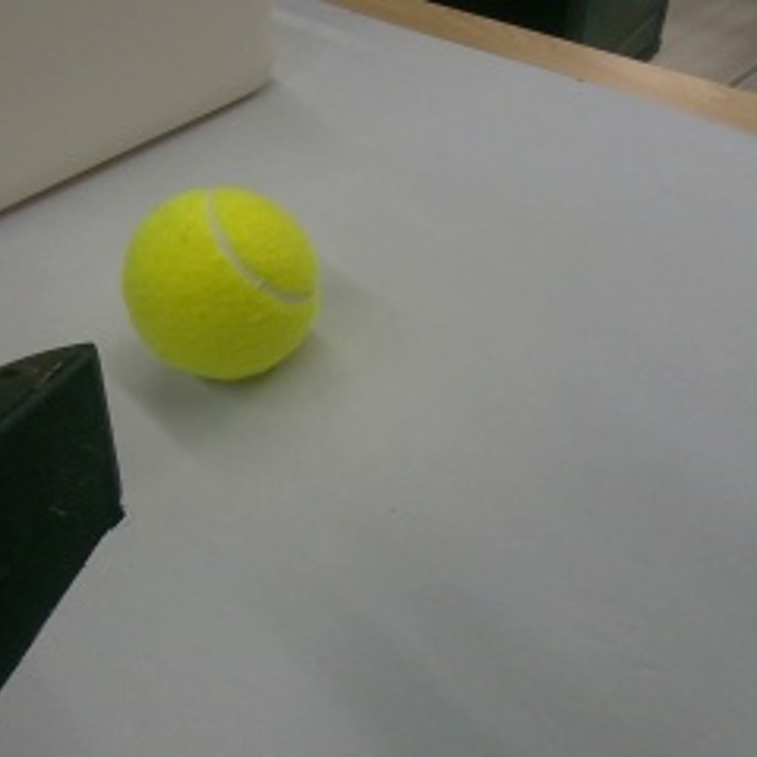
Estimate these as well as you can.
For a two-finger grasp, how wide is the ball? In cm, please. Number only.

6.1

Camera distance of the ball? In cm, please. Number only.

21.0

